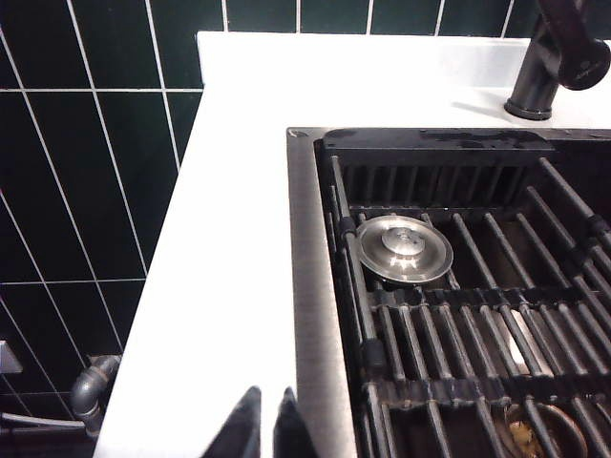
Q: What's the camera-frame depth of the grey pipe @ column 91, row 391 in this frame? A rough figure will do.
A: About 75cm
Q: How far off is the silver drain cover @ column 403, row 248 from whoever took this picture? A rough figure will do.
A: About 36cm
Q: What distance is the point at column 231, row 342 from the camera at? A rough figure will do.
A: About 23cm
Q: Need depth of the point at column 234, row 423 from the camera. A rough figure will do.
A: About 8cm
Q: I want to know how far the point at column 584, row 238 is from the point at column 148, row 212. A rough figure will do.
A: About 51cm
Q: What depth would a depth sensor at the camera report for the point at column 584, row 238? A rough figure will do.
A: About 34cm
